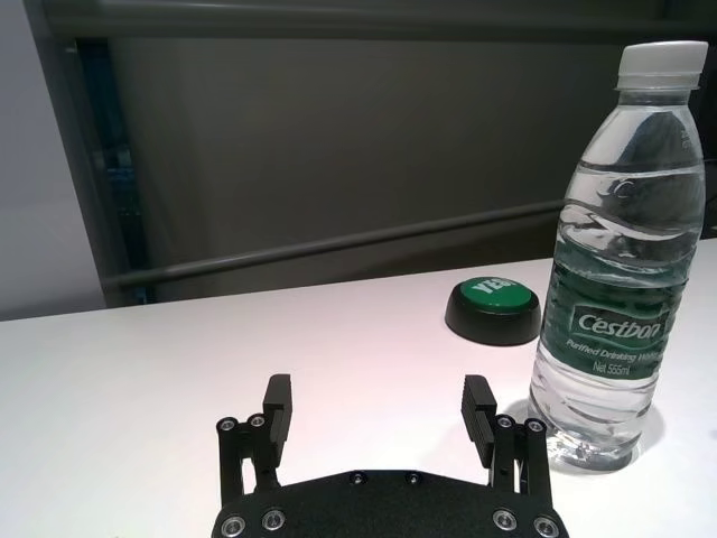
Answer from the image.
What's the spatial distance between the spot at (x=648, y=382) and the spot at (x=362, y=261) (centimetres)? Answer in JSON.
Answer:
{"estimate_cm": 76.1}
The spot at (x=648, y=382) is how far from the camera (centimetres)? Answer in JSON.
Answer:
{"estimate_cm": 24.0}
Which is further into the scene, the spot at (x=648, y=289) or the spot at (x=56, y=369)? Answer in JSON.
Answer:
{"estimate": "spot at (x=56, y=369)"}
Which one is less deep in the scene, the spot at (x=477, y=516) or the spot at (x=639, y=17)? Answer in JSON.
Answer:
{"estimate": "spot at (x=477, y=516)"}
For this image, determine the depth of the spot at (x=362, y=261). In centimetres, please. Answer in JSON.
Answer:
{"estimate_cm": 98.3}
